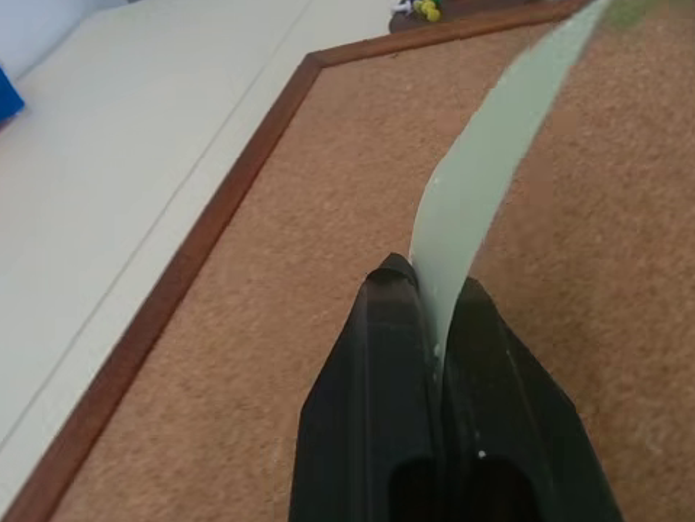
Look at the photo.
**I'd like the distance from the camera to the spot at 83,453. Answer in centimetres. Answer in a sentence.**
From where the picture was taken, the spot at 83,453 is about 18.8 cm away.

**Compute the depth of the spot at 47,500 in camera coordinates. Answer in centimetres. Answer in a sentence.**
Looking through the camera, the spot at 47,500 is about 18.0 cm away.

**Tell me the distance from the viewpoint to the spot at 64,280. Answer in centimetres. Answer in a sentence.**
Seen from the camera, the spot at 64,280 lies at a depth of 29.5 cm.

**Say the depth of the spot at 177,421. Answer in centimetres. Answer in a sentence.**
The range from the camera to the spot at 177,421 is 18.3 cm.

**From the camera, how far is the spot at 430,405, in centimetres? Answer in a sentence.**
The estimated depth of the spot at 430,405 from the camera is 6.5 cm.

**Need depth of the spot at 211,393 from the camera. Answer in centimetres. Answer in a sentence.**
The range from the camera to the spot at 211,393 is 18.5 cm.

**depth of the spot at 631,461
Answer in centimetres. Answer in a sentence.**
The spot at 631,461 appears at a camera distance of 12.1 cm.

